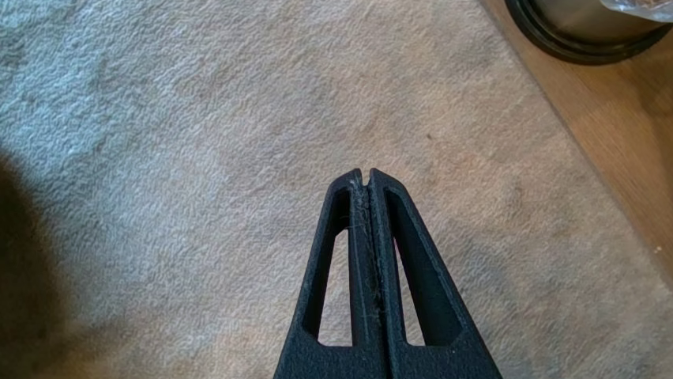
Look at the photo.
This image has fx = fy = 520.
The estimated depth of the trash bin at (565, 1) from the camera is 59.0 cm.
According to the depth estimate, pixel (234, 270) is 62.5 cm from the camera.
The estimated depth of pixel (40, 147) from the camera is 62.2 cm.
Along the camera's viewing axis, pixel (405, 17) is 64.8 cm out.
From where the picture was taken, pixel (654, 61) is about 66.0 cm away.
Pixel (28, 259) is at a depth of 61.7 cm.
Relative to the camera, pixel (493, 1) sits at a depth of 65.5 cm.
